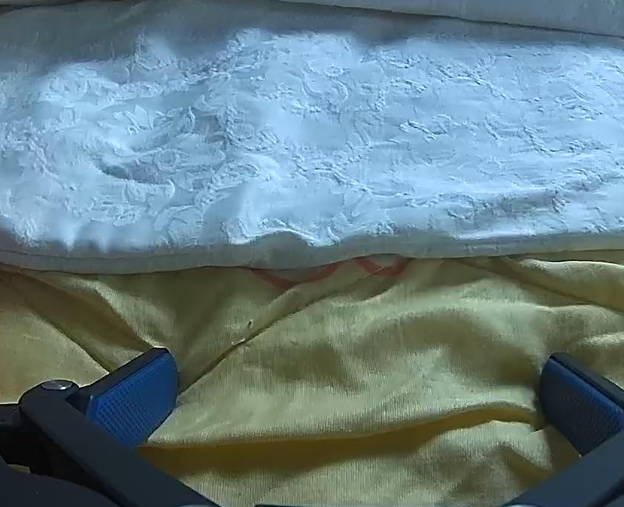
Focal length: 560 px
Input: Estimate how far from the lens the spot at pixel column 202, row 281 is.
A: 70 millimeters B: 153 millimeters
Output: B
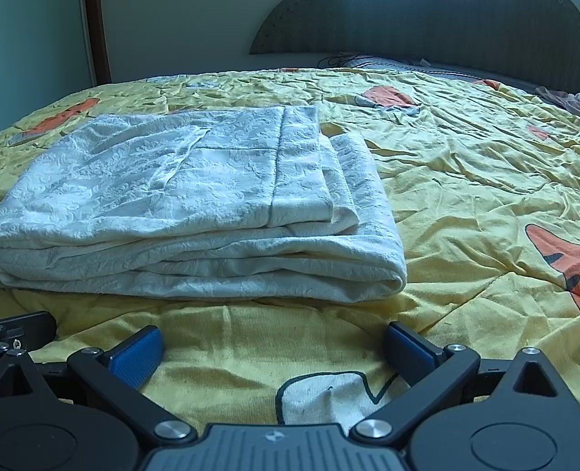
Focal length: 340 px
Input: Estimate how far from the lens the spot at pixel column 126, row 66 is.
A: 2887 millimeters B: 1322 millimeters C: 606 millimeters
Output: B
